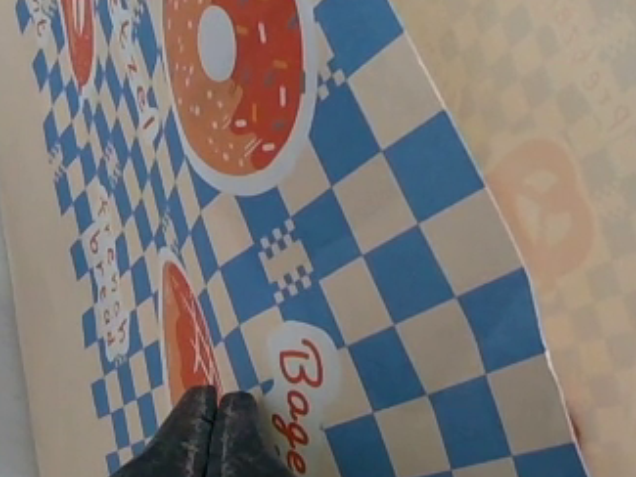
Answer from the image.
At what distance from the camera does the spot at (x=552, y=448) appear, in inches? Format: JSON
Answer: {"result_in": 4.0}
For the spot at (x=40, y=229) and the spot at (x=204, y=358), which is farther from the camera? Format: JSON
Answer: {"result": "spot at (x=40, y=229)"}
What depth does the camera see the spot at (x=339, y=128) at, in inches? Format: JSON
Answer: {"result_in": 4.7}
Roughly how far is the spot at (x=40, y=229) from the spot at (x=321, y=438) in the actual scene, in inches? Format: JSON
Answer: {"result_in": 7.7}
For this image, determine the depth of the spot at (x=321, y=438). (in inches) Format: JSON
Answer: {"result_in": 5.3}
